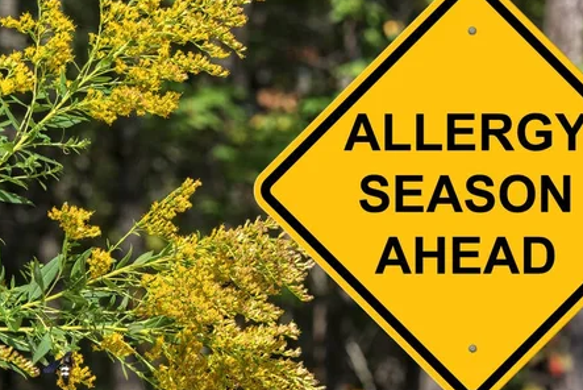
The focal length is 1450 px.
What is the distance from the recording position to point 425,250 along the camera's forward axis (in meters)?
4.02

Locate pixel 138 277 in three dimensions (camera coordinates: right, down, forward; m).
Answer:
(-0.45, 0.24, 4.26)

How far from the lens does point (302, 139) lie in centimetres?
414

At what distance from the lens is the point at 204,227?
2447 cm

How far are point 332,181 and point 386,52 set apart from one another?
400 mm

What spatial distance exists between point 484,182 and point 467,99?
9.5 inches

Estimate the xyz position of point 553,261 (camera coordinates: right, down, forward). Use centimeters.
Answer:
(74, 19, 406)

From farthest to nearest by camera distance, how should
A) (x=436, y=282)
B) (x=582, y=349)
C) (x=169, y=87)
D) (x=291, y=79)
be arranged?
(x=291, y=79) > (x=169, y=87) > (x=582, y=349) > (x=436, y=282)

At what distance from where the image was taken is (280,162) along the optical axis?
4.17 metres

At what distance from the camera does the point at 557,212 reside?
4.04 m

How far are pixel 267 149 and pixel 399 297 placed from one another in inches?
596

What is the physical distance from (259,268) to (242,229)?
0.39 ft

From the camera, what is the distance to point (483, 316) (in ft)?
13.2

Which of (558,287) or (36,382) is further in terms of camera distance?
(36,382)

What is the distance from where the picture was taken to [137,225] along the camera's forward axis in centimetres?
413

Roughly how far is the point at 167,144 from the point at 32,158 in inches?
700

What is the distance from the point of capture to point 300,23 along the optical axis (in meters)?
25.1

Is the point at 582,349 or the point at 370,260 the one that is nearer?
the point at 370,260

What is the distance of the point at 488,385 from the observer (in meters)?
4.04

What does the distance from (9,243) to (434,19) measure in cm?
2302

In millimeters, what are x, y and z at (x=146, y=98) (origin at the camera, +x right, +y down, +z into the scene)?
(-415, -277, 4161)

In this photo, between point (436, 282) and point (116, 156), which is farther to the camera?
point (116, 156)

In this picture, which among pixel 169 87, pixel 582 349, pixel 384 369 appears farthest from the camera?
pixel 384 369
